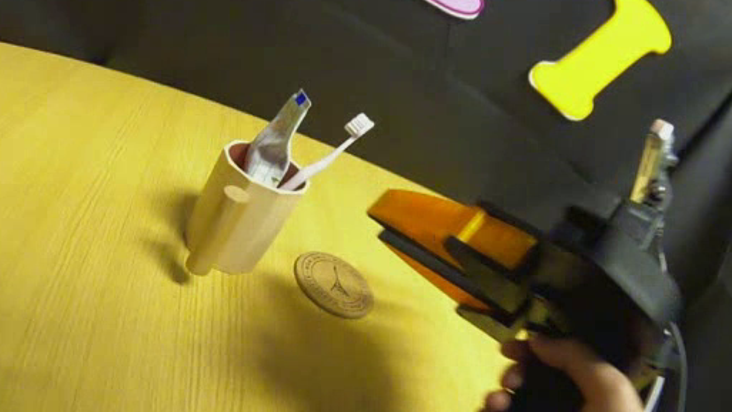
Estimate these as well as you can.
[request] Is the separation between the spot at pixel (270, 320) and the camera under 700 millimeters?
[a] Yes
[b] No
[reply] a
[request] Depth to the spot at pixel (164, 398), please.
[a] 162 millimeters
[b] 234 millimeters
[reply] b
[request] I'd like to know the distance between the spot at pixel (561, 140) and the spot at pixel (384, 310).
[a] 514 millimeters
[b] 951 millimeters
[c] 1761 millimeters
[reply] a
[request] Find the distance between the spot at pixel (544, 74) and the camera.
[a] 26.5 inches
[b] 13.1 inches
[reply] a
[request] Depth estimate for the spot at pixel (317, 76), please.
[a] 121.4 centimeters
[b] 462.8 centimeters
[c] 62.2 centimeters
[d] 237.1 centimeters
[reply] c
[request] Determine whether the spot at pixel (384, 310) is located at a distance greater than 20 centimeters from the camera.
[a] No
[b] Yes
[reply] b
